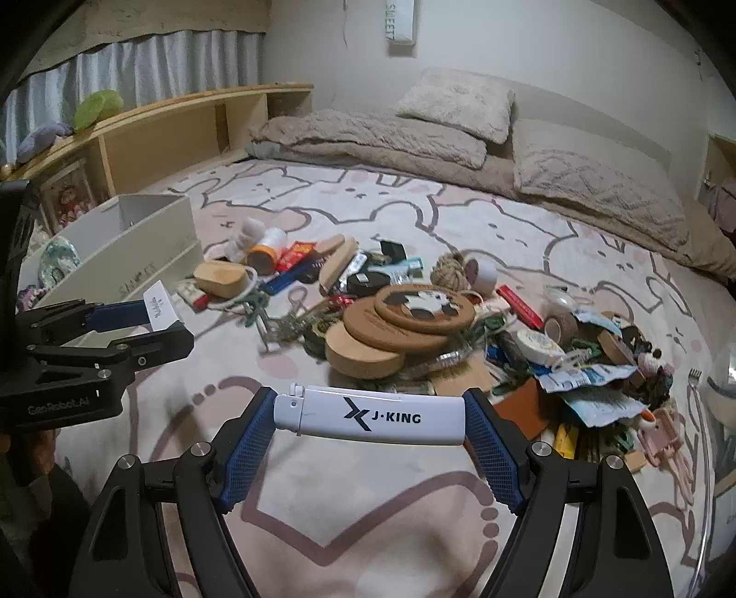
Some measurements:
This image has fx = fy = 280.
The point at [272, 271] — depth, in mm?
370 millimeters
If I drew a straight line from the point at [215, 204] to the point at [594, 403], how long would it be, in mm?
786 millimeters
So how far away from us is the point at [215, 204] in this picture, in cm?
58.6 centimeters
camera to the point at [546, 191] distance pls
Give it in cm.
62.5 centimeters
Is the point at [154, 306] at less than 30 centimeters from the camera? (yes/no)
Yes
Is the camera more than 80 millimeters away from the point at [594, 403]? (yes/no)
Yes
